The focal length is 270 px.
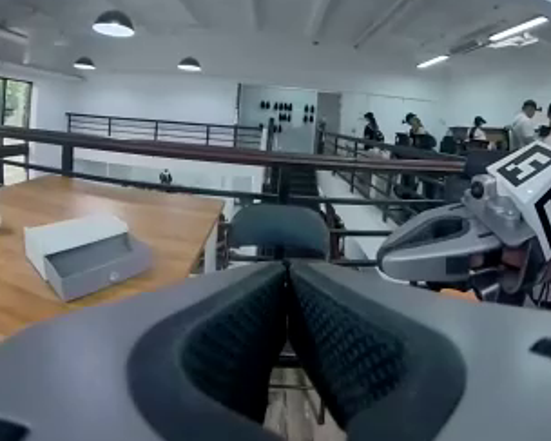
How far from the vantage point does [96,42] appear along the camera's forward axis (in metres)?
5.349

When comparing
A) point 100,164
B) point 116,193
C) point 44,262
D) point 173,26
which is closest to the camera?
point 44,262

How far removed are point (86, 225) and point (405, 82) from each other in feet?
23.853

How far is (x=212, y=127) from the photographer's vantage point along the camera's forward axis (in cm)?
627.7

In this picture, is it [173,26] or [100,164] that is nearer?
[173,26]

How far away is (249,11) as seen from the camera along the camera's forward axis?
4.750m

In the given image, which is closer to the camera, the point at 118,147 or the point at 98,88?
the point at 118,147

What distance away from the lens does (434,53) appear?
5083 millimetres

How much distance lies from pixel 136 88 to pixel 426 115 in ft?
24.767

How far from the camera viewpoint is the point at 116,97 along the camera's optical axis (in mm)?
5935

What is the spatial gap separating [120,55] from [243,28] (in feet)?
10.768

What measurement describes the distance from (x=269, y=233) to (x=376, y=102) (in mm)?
6156

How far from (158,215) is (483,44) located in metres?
5.591

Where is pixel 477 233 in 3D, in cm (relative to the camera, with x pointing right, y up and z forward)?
(17.2, -2.1, 20.9)

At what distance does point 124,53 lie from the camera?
5.512 m

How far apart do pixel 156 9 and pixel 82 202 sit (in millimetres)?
5912

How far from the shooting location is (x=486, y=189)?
0.720 ft

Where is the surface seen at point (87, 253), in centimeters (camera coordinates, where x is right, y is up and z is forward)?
(-49.2, -11.2, 67.8)

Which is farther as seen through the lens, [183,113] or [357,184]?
[183,113]

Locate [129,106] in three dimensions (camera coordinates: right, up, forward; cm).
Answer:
(-374.9, 266.6, 602.9)

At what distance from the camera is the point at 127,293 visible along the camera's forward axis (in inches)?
24.42

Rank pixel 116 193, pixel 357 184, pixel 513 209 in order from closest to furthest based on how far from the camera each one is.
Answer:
1. pixel 513 209
2. pixel 116 193
3. pixel 357 184

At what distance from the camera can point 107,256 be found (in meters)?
0.729
